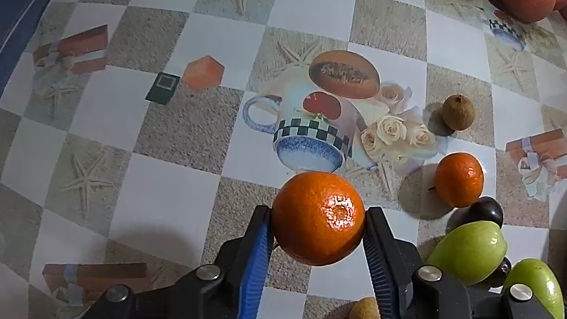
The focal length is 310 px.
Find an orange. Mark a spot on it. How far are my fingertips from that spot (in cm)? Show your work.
Where the fingertips would meet: pixel (313, 213), depth ≈ 13.1 cm
Orange: pixel (318, 217), depth ≈ 10.5 cm
Forward = object depth - fingertip depth = 10.5 - 13.1 = -2.6 cm
Right of the fingertips ≈ 0.2 cm
Down from the fingertips ≈ -0.5 cm
Straight-line distance = √(forward² + right² + down²) = √((-2.6)² + 0.2² + (-0.5)²) = 2.7 cm
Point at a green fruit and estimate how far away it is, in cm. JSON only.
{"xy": [469, 252], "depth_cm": 15.5}
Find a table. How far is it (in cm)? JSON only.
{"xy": [158, 161], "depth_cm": 18.7}
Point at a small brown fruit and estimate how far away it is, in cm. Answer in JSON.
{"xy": [457, 111], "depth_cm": 20.6}
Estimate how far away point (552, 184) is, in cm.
21.7
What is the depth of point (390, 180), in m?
0.203
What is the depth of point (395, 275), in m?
0.078
